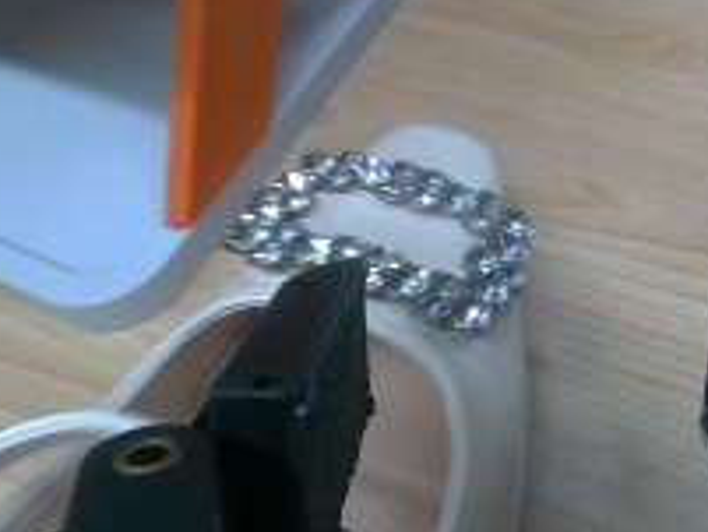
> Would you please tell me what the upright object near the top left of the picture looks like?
A flat orange piece.
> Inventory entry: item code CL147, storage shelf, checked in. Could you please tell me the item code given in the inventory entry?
CL147
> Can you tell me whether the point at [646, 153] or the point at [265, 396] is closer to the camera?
point at [265, 396]
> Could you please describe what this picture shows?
A close-up from a gripper's camera shows a pale shoe with a sparkling rhinestone ornament on a light wooden surface, next to a whitish object with an upright orange piece.
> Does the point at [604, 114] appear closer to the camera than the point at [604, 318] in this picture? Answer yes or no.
no
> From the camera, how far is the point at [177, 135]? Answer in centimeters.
19.2
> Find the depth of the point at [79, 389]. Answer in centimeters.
19.7
